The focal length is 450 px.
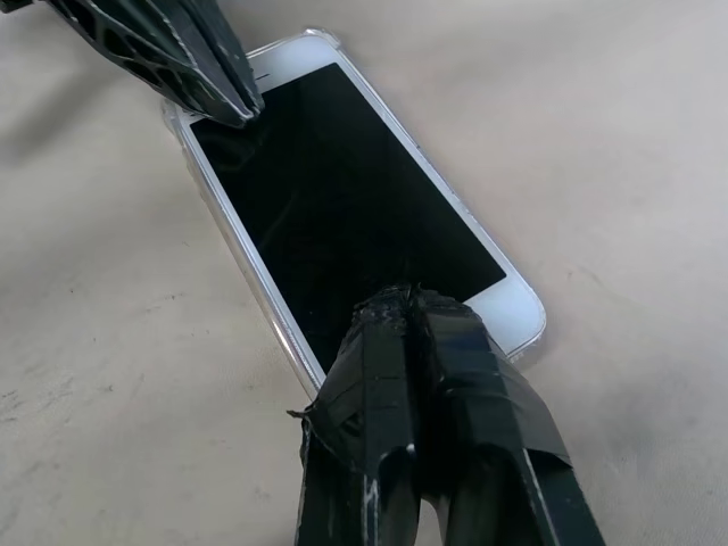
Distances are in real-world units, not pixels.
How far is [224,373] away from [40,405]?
48 millimetres

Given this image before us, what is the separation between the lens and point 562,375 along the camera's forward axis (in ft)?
0.371

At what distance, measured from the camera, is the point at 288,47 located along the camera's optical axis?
149mm

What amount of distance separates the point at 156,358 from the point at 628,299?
0.419 feet

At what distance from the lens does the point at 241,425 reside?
11.1cm

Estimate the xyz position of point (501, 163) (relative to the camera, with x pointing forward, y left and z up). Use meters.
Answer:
(0.138, -0.044, 0.034)

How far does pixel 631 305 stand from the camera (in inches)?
4.75

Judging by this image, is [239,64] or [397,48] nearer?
[239,64]

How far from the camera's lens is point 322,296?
0.374ft

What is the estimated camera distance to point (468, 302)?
115 millimetres

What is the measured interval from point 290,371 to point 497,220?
72 millimetres

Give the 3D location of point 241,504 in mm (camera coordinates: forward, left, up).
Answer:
(105, 27, -55)

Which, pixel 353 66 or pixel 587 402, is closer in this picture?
pixel 587 402

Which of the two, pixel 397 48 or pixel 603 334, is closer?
pixel 603 334

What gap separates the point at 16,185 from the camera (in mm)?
141

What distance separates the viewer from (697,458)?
0.105m

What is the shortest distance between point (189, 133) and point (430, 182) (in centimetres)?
7.4

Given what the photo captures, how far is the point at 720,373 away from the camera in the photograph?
0.113 meters

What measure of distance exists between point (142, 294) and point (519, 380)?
0.103 meters

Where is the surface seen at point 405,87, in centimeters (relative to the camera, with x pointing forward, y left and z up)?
(14.9, -1.6, 6.2)

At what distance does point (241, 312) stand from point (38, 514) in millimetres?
66
